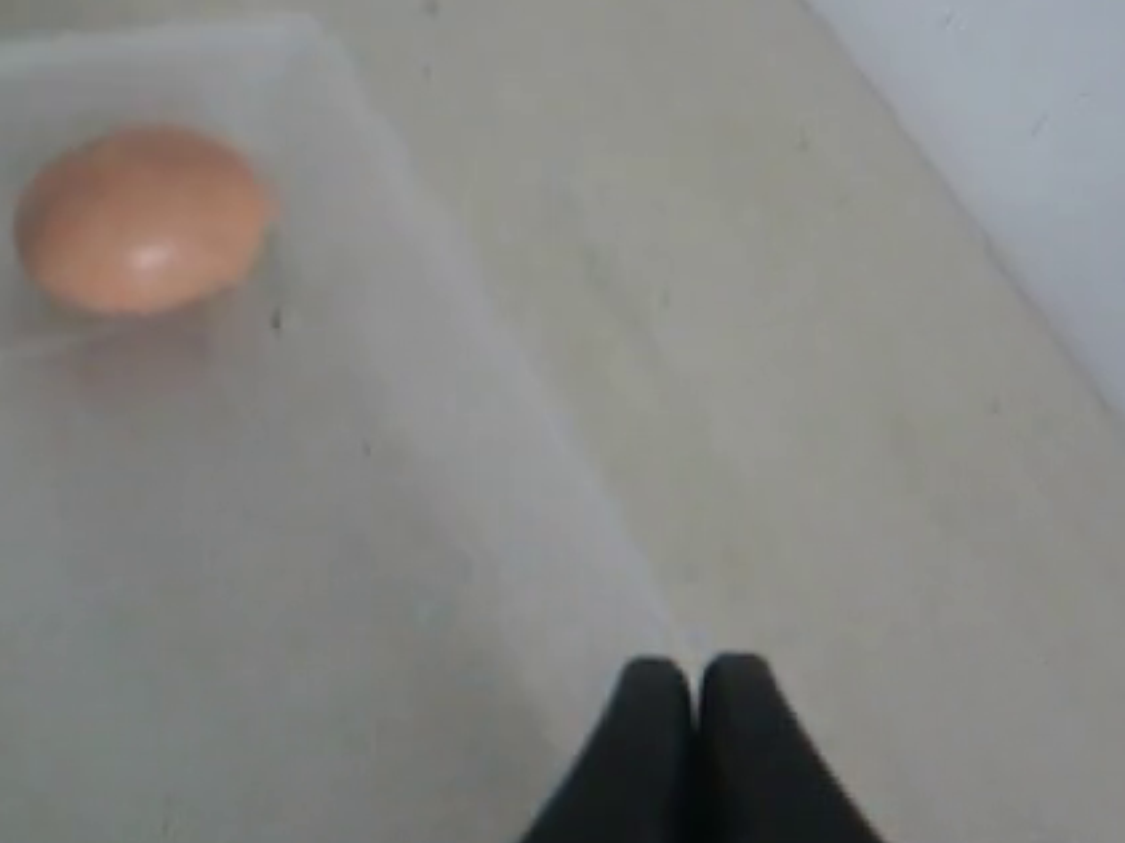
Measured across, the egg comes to 0.06 meters.
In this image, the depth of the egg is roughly 0.30 meters.
